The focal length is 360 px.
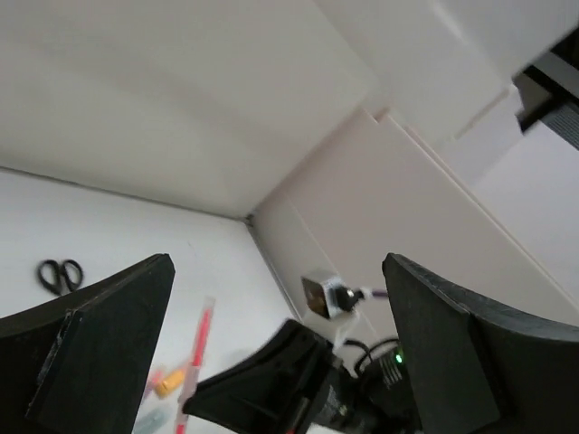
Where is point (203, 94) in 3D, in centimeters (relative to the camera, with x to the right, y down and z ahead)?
(-17.4, -24.9, 68.7)

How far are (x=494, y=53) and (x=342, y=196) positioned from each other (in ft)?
1.943

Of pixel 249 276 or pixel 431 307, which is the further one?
pixel 249 276

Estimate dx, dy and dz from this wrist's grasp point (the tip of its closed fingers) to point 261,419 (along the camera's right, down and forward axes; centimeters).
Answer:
(-2.0, 15.1, 14.8)

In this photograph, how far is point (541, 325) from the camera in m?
0.073

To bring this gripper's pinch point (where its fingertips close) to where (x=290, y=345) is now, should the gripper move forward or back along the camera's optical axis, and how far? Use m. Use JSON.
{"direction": "forward", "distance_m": 0.172}

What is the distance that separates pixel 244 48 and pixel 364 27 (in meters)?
0.268

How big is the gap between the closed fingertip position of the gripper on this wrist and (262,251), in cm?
88.7

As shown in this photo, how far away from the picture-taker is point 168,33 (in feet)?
1.843

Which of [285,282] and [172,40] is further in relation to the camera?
[285,282]

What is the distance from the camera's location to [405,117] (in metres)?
1.074

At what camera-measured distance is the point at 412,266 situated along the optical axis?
0.122 metres

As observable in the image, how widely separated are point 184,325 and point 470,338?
642mm

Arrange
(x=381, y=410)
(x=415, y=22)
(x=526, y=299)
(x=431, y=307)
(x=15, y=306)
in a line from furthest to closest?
(x=415, y=22) > (x=526, y=299) > (x=15, y=306) > (x=381, y=410) > (x=431, y=307)

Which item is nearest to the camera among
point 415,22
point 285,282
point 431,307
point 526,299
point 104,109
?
point 431,307

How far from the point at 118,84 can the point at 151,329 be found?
23.32 inches

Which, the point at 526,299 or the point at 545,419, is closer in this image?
the point at 545,419

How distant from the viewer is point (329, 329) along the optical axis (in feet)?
1.071

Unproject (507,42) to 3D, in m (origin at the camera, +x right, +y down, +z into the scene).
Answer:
(0.599, -0.500, 0.972)

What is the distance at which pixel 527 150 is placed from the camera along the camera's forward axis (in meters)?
1.635

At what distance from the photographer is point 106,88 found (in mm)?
588

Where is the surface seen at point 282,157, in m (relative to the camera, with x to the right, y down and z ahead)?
(-0.026, -0.176, 0.970)

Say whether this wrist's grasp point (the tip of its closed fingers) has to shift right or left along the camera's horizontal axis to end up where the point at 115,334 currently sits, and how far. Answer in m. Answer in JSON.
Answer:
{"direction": "left", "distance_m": 0.045}

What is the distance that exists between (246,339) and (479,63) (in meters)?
0.996

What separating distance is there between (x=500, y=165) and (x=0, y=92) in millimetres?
1869

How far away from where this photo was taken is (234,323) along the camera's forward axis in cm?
75.1

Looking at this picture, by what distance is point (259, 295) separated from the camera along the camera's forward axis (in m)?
0.879
